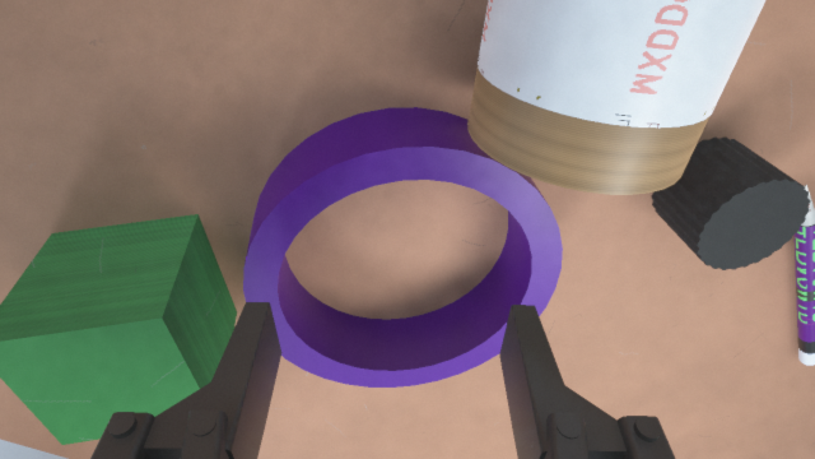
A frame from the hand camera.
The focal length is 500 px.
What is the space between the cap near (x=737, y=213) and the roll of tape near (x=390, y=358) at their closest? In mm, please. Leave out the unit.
41

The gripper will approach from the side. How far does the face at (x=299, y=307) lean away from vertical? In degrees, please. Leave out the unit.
0

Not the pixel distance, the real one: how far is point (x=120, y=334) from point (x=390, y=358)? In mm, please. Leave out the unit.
86

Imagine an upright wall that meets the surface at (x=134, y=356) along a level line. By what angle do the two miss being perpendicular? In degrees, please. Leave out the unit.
0

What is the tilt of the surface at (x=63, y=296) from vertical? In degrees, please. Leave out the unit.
0

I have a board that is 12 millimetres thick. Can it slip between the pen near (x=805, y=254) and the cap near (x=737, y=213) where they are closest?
yes

